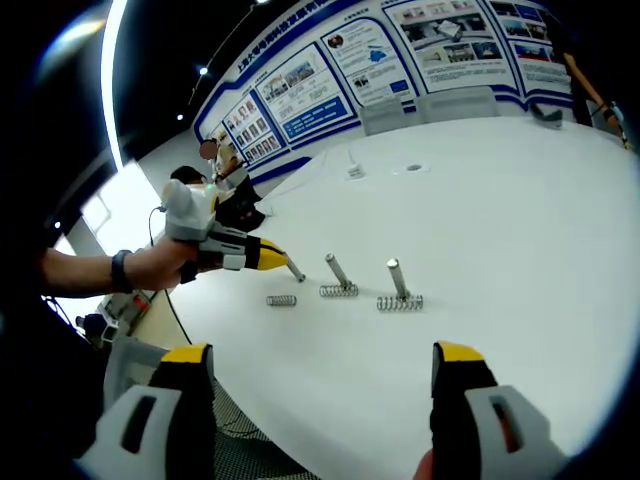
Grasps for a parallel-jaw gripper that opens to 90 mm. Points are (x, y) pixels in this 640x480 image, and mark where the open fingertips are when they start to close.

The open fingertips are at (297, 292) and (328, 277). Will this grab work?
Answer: No

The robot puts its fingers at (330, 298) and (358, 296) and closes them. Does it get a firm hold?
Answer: No

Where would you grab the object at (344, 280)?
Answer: [[327, 274], [350, 274]]

